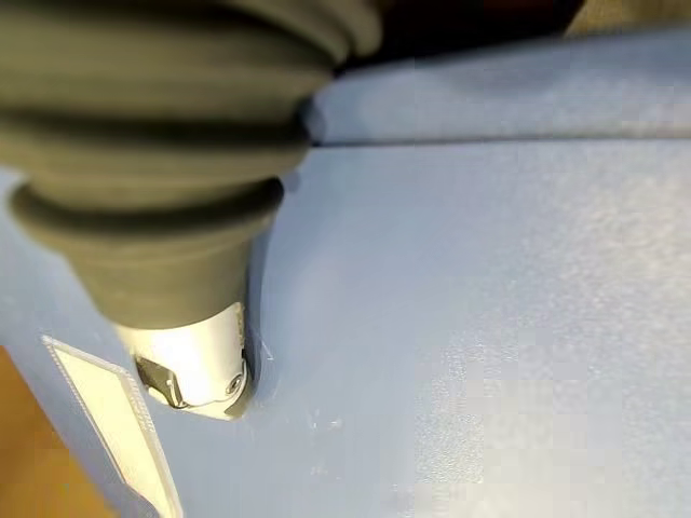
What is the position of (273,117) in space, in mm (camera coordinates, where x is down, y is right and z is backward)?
(-35, -13, -78)

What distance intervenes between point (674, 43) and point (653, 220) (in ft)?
0.10

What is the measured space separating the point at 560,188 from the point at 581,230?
1.0 cm

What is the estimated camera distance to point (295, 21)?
0.07 metres

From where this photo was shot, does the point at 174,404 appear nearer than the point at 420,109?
No

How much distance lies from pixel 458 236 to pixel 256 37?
0.219 ft

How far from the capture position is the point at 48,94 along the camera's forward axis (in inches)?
2.36

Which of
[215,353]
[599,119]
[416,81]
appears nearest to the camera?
[599,119]

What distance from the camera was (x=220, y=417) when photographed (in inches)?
5.53

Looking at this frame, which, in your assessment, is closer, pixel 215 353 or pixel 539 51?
pixel 539 51

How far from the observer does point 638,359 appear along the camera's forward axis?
0.09 m

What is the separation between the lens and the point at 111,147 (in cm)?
6.5

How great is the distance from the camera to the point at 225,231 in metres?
0.09

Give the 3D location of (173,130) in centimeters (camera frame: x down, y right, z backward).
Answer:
(-2.8, -3.1, -6.7)

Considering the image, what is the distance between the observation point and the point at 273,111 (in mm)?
76

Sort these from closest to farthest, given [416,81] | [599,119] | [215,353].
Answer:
[599,119]
[416,81]
[215,353]

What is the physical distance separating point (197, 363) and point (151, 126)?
0.08 meters

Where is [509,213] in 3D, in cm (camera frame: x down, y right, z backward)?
(-1.3, 3.9, -7.6)

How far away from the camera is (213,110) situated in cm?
6.8

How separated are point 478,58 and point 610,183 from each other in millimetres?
35

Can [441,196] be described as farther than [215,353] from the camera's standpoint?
No

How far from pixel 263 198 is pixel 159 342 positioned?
6.3cm

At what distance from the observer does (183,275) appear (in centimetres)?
9.4
